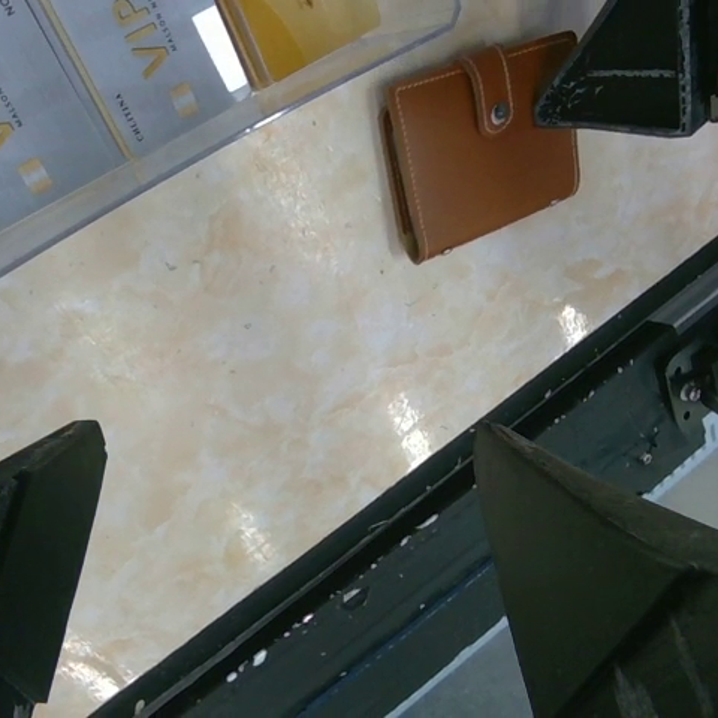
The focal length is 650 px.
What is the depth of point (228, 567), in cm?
34.0
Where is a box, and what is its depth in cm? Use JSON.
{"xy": [6, 112], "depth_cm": 21.9}
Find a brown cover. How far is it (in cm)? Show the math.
Pixel: (482, 171)
Edge pixels: (459, 62), (521, 218)
Size in the image = sqrt((521 - 459)^2 + (218 - 62)^2) = 168 px
True size ≈ 8.2 cm
Distance from the camera = focal length * true size / size in the image = 650 * 8.2 / 168 = 31.7 cm
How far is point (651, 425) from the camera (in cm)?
43.9
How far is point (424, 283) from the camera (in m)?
0.33
